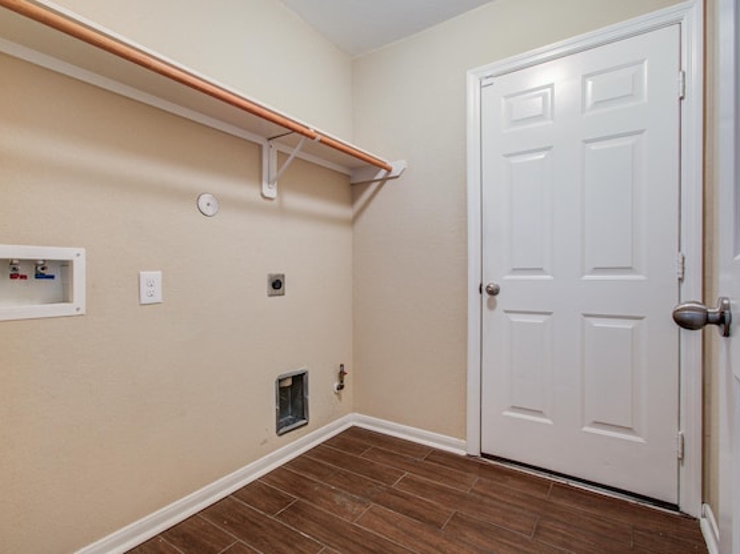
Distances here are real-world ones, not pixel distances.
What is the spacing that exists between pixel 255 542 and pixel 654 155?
7.31 ft

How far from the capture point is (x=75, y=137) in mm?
1234

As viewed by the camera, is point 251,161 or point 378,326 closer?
point 251,161

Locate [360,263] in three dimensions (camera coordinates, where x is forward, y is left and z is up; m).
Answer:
(2.40, 0.06, 0.09)

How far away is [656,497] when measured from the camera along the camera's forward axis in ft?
5.06

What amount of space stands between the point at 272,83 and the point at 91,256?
1.21 m

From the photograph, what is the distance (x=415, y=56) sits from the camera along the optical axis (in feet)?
7.11

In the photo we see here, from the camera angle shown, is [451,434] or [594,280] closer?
[594,280]

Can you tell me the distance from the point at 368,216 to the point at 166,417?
1537 mm

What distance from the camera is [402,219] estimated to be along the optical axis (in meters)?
2.22

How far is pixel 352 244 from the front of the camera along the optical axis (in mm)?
2427

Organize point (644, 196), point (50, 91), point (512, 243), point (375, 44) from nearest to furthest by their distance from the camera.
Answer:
point (50, 91) → point (644, 196) → point (512, 243) → point (375, 44)

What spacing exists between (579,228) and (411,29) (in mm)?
1476

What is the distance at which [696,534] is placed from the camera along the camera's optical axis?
1.38 metres

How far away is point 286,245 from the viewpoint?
197cm

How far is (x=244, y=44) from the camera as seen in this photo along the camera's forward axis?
174 centimetres

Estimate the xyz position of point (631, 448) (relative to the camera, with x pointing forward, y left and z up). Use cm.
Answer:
(160, -115, -75)

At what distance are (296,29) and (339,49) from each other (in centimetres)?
37

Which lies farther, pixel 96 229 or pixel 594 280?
pixel 594 280

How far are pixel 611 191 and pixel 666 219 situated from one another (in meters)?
0.24

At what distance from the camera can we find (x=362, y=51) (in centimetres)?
234

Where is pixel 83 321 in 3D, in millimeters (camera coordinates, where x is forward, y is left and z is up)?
(1253, 976, -152)

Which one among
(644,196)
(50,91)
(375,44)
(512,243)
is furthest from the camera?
(375,44)
